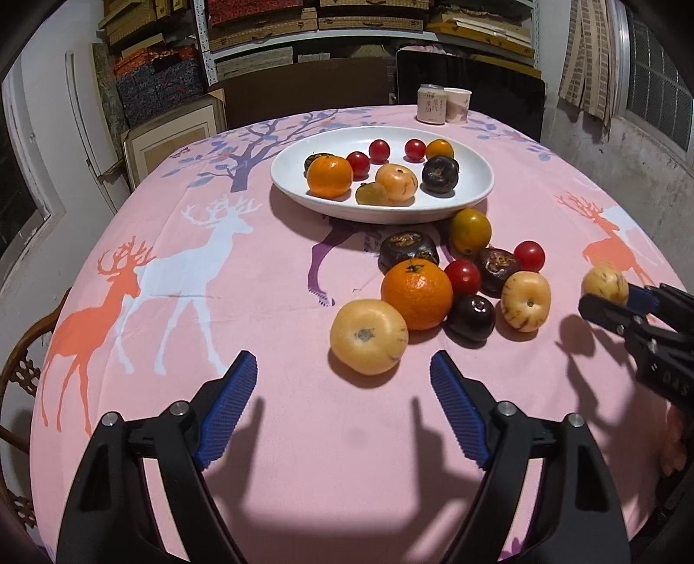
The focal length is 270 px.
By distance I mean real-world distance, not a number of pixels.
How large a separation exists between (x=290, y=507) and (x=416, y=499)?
0.211 ft

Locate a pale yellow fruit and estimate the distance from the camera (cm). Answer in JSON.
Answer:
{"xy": [368, 336], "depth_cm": 13.5}

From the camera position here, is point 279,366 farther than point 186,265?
No

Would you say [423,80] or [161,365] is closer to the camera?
[161,365]

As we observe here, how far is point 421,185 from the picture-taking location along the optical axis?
0.278 metres

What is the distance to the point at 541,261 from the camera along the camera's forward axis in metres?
0.180

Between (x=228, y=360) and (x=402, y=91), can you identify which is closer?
(x=228, y=360)

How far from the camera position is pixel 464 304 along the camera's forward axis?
0.152m

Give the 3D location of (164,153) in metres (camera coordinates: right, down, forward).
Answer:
(-0.939, -0.697, 1.042)

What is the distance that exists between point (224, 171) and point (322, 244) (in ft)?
0.844

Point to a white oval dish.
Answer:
(477, 191)

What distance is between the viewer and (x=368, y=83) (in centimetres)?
105.4

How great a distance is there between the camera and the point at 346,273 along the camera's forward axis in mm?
207

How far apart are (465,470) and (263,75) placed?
1.486 meters

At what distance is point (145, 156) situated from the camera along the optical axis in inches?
40.08

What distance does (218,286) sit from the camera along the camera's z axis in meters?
0.204

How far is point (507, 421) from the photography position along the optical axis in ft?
0.203

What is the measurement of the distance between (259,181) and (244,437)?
1.010 feet

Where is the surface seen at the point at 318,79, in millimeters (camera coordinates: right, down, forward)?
(-119, -1013, 1017)
